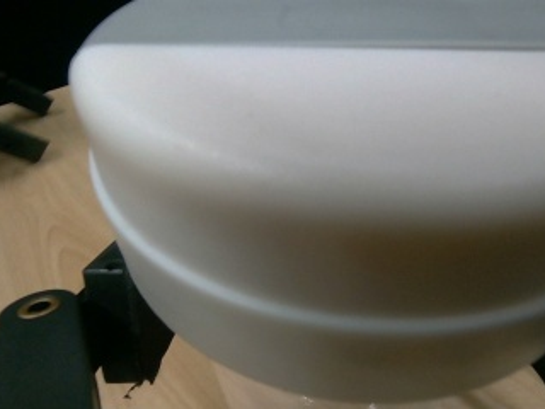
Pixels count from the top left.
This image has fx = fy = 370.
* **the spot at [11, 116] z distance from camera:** 16.4 inches.
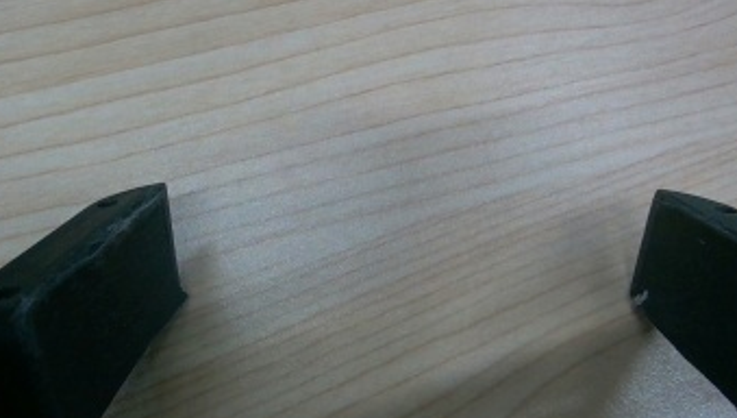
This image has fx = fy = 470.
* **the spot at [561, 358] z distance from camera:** 4.8 inches.
